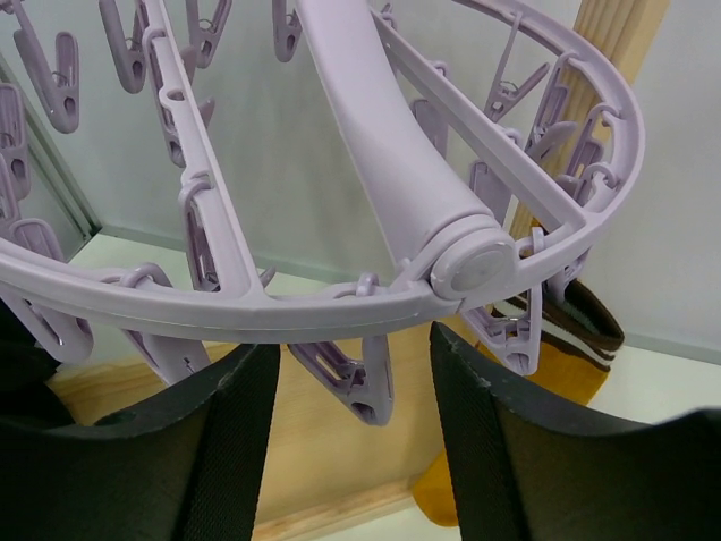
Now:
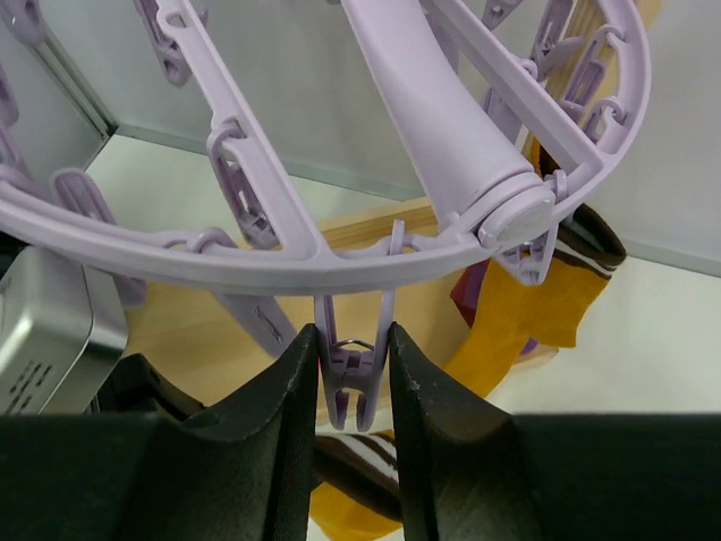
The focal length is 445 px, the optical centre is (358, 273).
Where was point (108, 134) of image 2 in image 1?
[90, 234]
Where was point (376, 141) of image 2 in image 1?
[361, 237]
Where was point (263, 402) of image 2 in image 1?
on the gripper
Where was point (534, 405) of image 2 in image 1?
hidden
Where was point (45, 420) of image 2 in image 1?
on the gripper
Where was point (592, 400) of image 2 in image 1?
hidden
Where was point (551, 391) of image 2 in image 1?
hidden
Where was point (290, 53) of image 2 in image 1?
[281, 156]
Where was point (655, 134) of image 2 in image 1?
[624, 224]
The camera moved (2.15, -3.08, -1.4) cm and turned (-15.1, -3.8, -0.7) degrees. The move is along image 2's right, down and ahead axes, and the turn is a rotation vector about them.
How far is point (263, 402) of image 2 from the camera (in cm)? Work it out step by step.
In image 1: it moves with the camera, so can't triangulate
Depth ≈ 8.4 cm
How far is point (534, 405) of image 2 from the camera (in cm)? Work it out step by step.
In image 1: hidden, so can't triangulate
Depth ≈ 50.1 cm
